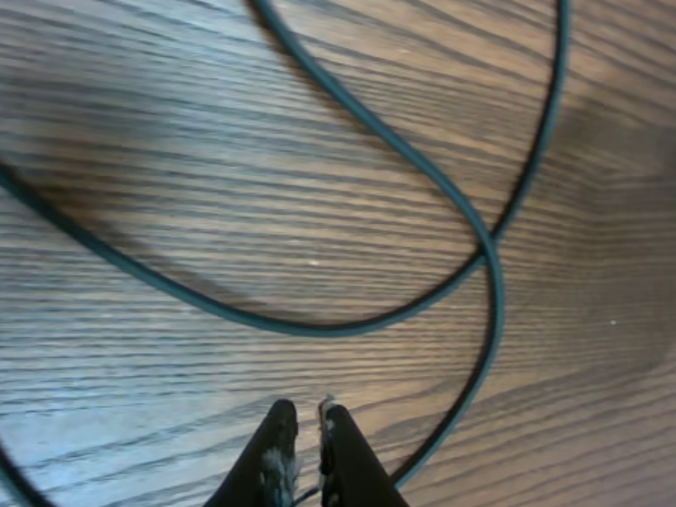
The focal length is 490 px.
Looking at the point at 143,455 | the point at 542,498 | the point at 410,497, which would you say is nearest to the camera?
the point at 143,455

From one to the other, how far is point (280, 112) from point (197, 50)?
2.8 centimetres

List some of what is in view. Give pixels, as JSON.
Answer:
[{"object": "cables", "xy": [493, 258]}]

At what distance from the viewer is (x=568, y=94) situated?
0.189 m

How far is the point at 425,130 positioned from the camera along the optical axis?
0.166m

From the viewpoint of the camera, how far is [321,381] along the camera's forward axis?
0.561ft

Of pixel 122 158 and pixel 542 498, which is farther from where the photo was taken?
pixel 542 498

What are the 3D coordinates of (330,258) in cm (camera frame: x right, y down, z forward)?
(-0.3, 0.2, 16.1)

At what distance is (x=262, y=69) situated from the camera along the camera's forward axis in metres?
0.138

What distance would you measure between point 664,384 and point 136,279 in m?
0.269

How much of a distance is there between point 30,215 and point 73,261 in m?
0.015

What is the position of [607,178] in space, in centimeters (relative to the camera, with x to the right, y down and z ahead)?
(11.2, -3.1, 20.8)

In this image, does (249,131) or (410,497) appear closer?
(249,131)

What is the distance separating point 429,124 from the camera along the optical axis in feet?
0.544

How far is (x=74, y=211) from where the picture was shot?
125mm

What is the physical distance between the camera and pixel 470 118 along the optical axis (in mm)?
172

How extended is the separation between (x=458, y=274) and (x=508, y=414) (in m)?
0.076

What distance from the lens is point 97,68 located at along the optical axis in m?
0.120
